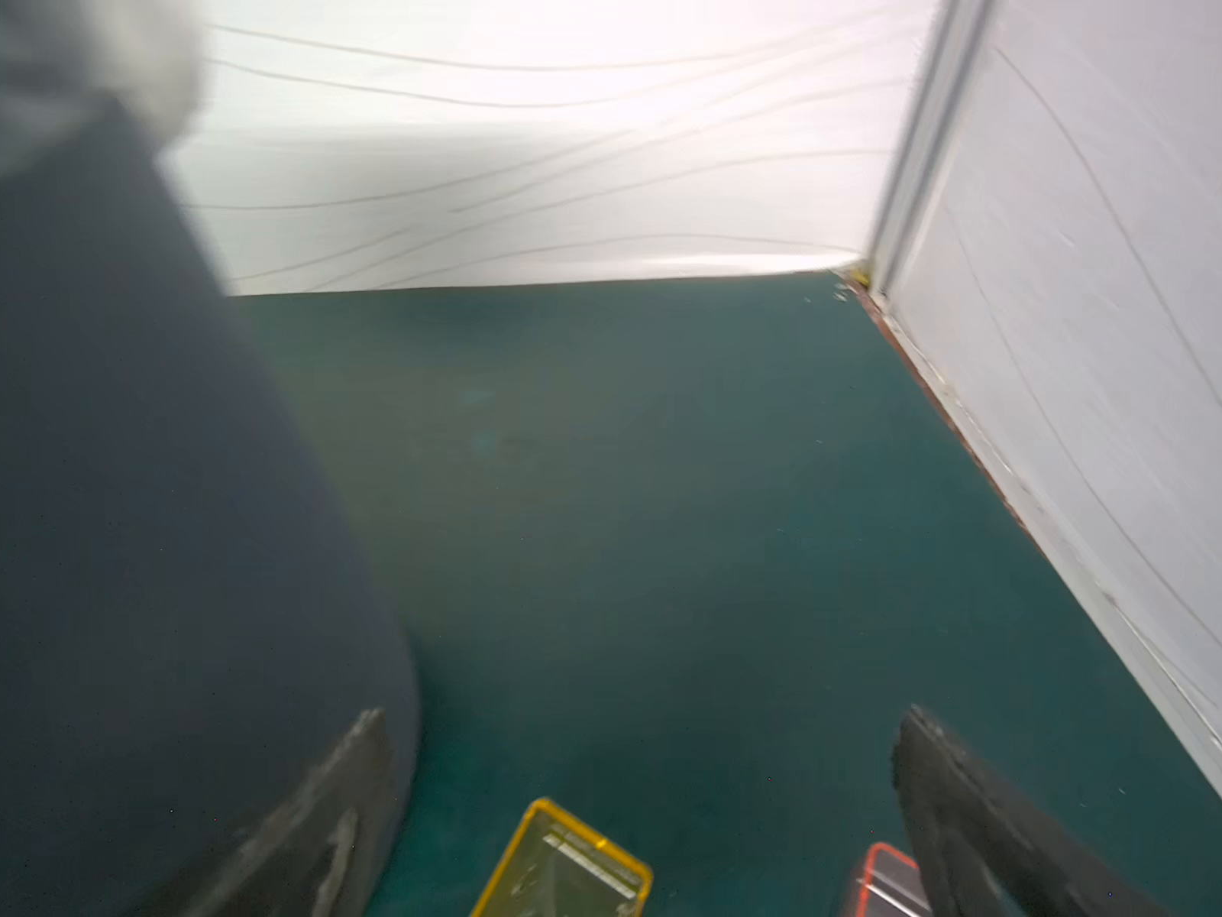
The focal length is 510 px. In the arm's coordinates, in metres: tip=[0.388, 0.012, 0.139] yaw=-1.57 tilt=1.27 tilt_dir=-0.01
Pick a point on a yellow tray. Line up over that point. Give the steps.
Yellow tray: at (567, 866)
Where the gripper would land: (633, 862)
Gap right in the image ≈ -0.022 m
Gap up in the image ≈ -0.001 m
Image right, in the arm's axes = (cos(yaw), sin(yaw)) = (cos(-1.57), sin(-1.57)) = (0.001, -1.000)
Image up, in the arm's axes = (-sin(yaw), cos(yaw)) = (1.000, 0.001)
Move = gap right × image right + gap up × image up = -0.022 × (0.001, -1.000) + (-0.001) × (1.000, 0.001) = (-0.001, 0.022) m
Target = tip + move = (0.388, 0.012) + (-0.001, 0.022) = (0.387, 0.034) m
Length of the move = √((-0.001)² + 0.022²) = 0.022 m
Lined up already (within 0.02 m)? 0.022 ≥ 0.02, so no
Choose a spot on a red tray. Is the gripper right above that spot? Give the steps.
Red tray: at (880, 872)
Where the gripper would land: (633, 862)
Gap right in the image ≈ 0.085 m
Gap up in the image ≈ 0.000 m
Image right, in the arm's axes = (cos(yaw), sin(yaw)) = (cos(-1.57), sin(-1.57)) = (0.001, -1.000)
Image up, in the arm's axes = (-sin(yaw), cos(yaw)) = (1.000, 0.001)
Move = gap right × image right + gap up × image up = 0.085 × (0.001, -1.000) + 0.000 × (1.000, 0.001) = (0.000, -0.085) m
Target = tip + move = (0.388, 0.012) + (0.000, -0.085) = (0.388, -0.073) m
Length of the move = √(0.000² + (-0.085)²) = 0.085 m
Lined up (within 0.02 m)? 0.085 ≥ 0.02, so no
